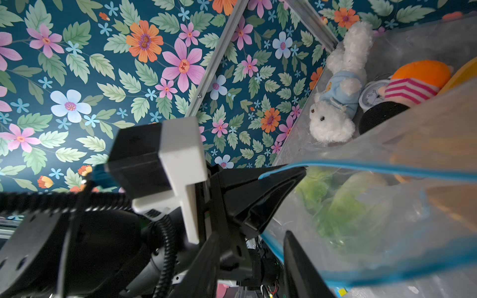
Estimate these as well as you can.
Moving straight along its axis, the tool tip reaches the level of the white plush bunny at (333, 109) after 37.5 centimetres.
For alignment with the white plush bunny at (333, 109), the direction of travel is right.
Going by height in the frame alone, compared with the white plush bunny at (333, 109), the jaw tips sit lower.
